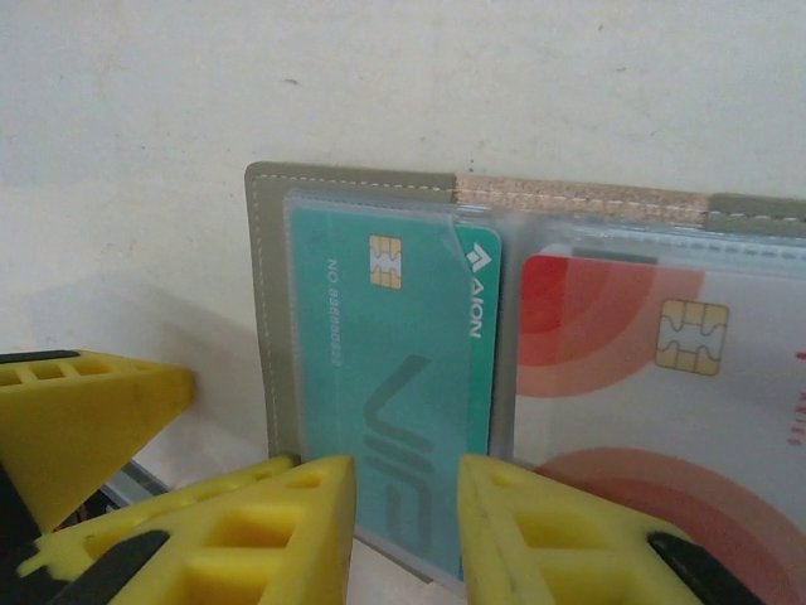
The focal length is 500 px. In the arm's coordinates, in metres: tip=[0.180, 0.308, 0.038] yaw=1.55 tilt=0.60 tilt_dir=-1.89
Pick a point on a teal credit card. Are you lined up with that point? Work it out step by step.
Teal credit card: at (403, 366)
Going straight down, the gripper lands at: (456, 432)
Gap right in the image ≈ -0.015 m
Gap up in the image ≈ 0.012 m
Image right, in the arm's axes = (cos(yaw), sin(yaw)) = (cos(1.55), sin(1.55)) = (0.021, 1.000)
Image up, in the arm's axes = (-sin(yaw), cos(yaw)) = (-1.000, 0.021)
Move = gap right × image right + gap up × image up = -0.015 × (0.021, 1.000) + 0.012 × (-1.000, 0.021) = (-0.012, -0.015) m
New position = tip + move = (0.180, 0.308) + (-0.012, -0.015) = (0.168, 0.293) m
Length of the move = √((-0.012)² + (-0.015)²) = 0.019 m
Lined up (within 0.02 m)? 0.019 < 0.02, so yes
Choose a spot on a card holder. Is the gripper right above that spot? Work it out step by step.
Card holder: at (267, 315)
Going straight down, the gripper lands at: (456, 432)
Gap right in the image ≈ -0.065 m
Gap up in the image ≈ 0.013 m
Image right, in the arm's axes = (cos(yaw), sin(yaw)) = (cos(1.55), sin(1.55)) = (0.021, 1.000)
Image up, in the arm's axes = (-sin(yaw), cos(yaw)) = (-1.000, 0.021)
Move = gap right × image right + gap up × image up = -0.065 × (0.021, 1.000) + 0.013 × (-1.000, 0.021) = (-0.014, -0.065) m
New position = tip + move = (0.180, 0.308) + (-0.014, -0.065) = (0.166, 0.243) m
Length of the move = √((-0.014)² + (-0.065)²) = 0.066 m
Lined up (within 0.02 m)? 0.066 ≥ 0.02, so no
